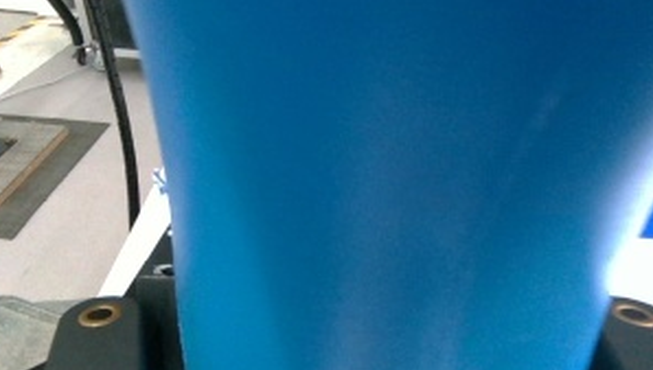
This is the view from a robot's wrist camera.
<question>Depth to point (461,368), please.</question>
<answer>Looks like 5.5 centimetres.</answer>
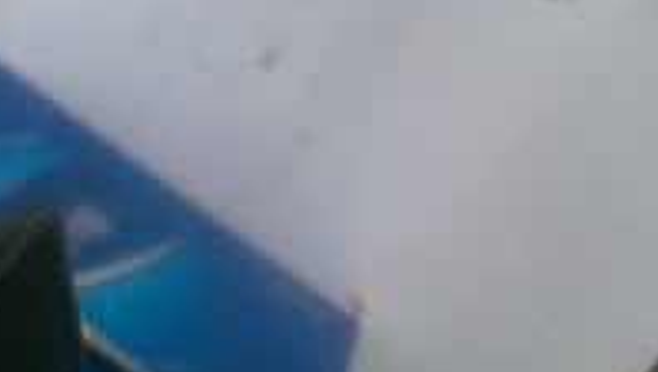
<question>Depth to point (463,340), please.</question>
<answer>Looks like 38.0 centimetres.</answer>
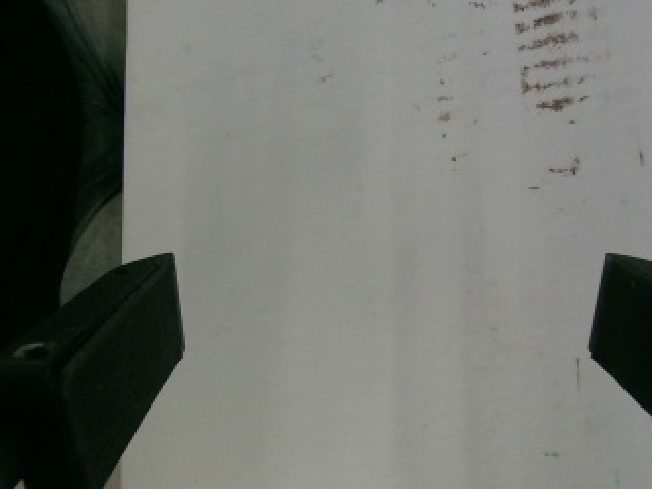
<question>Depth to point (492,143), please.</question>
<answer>Looks like 22.0 centimetres.</answer>
